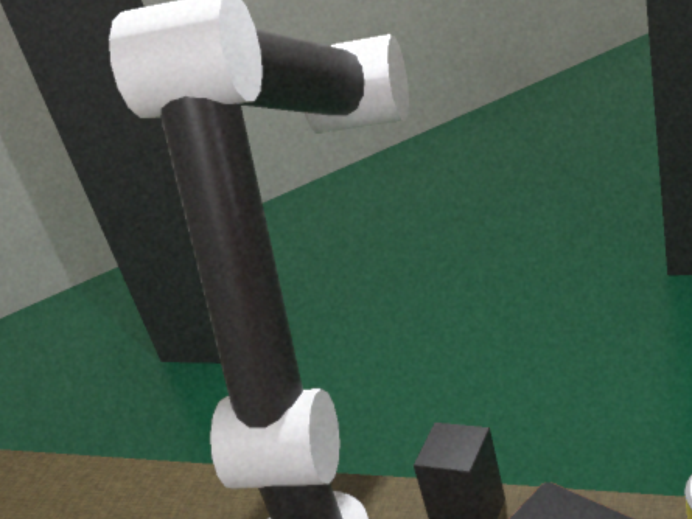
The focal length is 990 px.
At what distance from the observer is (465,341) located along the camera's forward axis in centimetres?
283.7

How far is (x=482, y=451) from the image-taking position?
0.918 m

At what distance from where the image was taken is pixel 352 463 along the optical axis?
2.508m

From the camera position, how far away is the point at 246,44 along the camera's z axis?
81.9 cm

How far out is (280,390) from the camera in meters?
0.864

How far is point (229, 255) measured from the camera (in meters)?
0.829

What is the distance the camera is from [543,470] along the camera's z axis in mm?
2319

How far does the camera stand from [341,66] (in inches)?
37.74

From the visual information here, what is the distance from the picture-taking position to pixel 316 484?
0.885 meters
